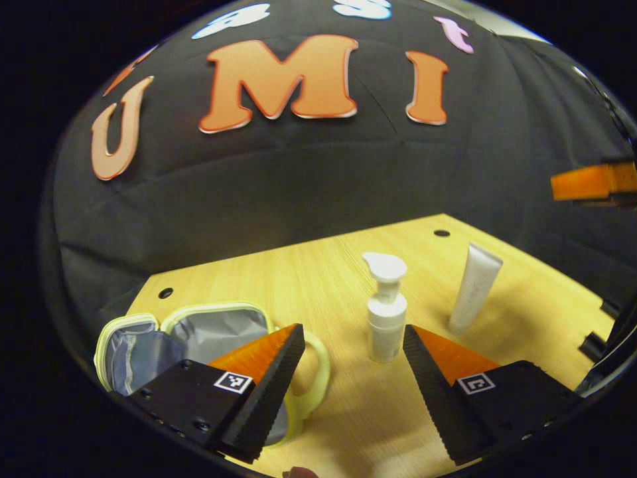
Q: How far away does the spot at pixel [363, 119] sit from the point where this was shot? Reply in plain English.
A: Roughly 19.0 inches from the viewpoint.
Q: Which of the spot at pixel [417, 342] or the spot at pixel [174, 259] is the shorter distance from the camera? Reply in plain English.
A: Should be the spot at pixel [417, 342].
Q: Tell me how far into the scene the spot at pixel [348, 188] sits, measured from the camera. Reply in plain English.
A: Somewhere near 23.3 inches.
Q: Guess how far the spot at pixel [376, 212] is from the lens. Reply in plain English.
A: It's roughly 25.8 inches from the lens.
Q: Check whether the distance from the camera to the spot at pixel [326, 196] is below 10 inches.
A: nope
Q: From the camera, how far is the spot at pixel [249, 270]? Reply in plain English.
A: 22.2 inches.
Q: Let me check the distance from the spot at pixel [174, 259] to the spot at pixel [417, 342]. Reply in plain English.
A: Around 29.0 inches.
